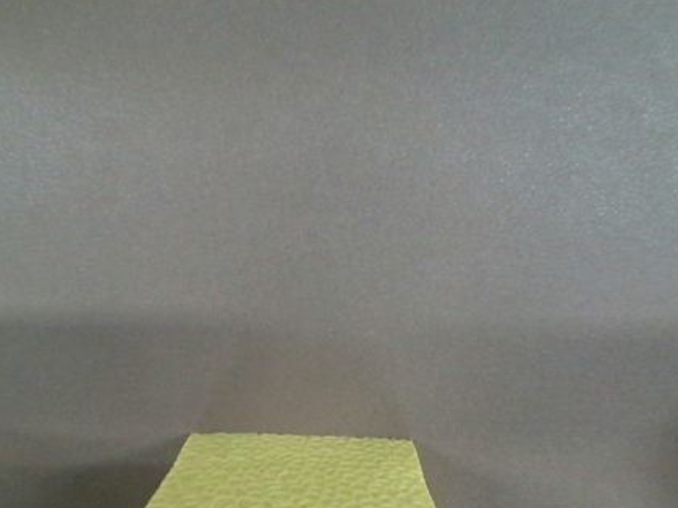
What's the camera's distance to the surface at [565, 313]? Depth: 16.8 cm.
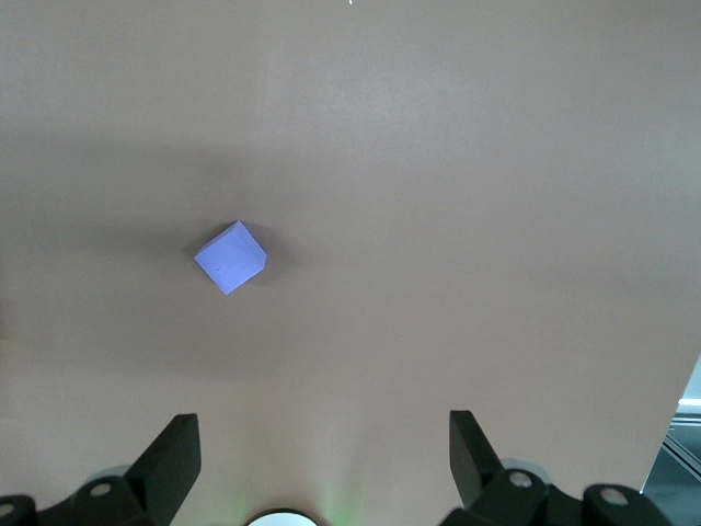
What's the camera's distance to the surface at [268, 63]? Depth: 50.6 cm.
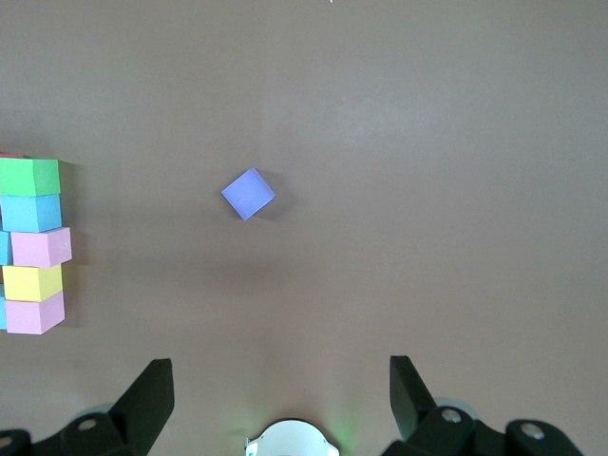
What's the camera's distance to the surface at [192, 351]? Depth: 71.5 cm.
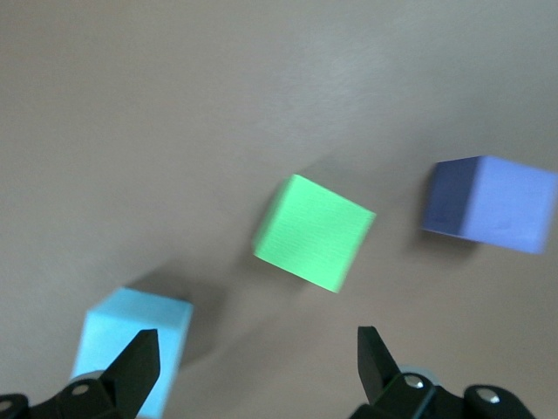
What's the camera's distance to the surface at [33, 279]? Depth: 26.5 cm.
